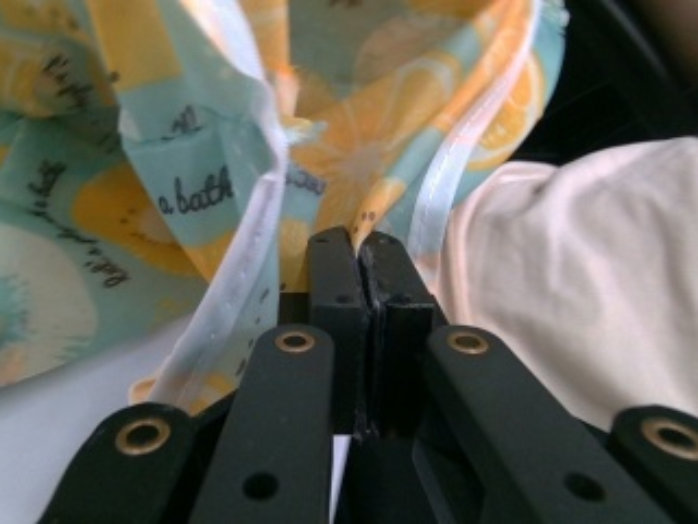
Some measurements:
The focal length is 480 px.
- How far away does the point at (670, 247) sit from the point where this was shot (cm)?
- 22.1cm
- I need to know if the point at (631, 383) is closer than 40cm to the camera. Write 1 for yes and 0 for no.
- 1
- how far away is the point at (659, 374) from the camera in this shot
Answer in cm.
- 18.9cm
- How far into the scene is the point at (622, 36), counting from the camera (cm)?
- 40.0cm
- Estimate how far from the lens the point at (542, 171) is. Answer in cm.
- 33.7cm
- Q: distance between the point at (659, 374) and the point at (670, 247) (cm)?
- 6.3cm
